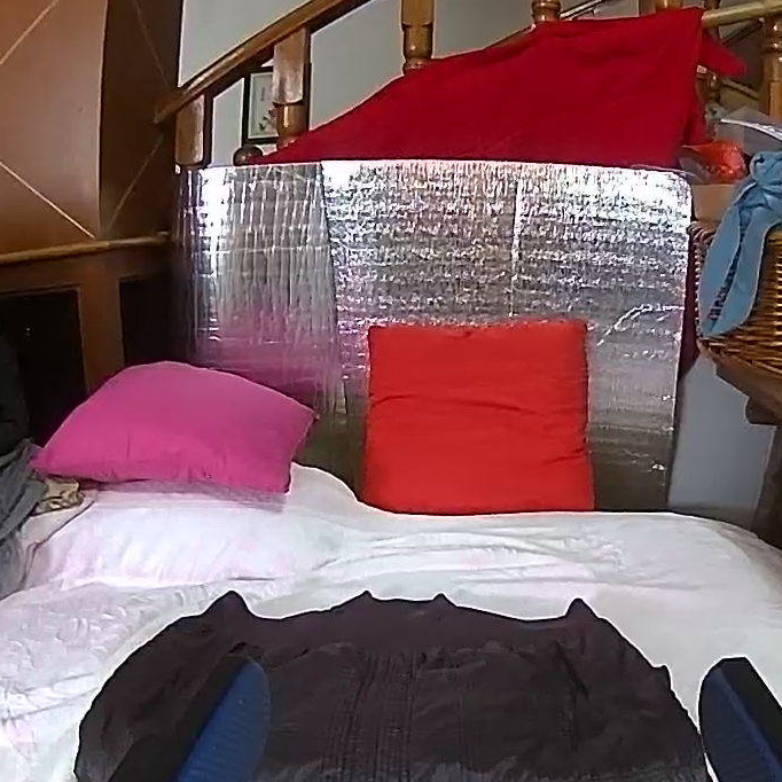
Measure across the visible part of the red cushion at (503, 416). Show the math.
Physical span ≈ 40.9 cm
Edge pixels: (367, 420), (586, 414)
Span in the image = √((586 − 367)² + (420 − 414)²) = 219 px
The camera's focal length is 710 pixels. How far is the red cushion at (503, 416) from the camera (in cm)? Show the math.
Distance from the camera = focal length × physical span ÷ span in the image = 710 × 40.9 ÷ 219 = 132.6 cm
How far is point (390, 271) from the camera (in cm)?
137.0
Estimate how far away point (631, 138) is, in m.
1.219
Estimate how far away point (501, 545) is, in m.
1.063
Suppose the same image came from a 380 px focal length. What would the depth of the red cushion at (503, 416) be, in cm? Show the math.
Distance from the camera = focal length × physical span ÷ span in the image = 380 × 40.9 ÷ 219 = 71.0 cm
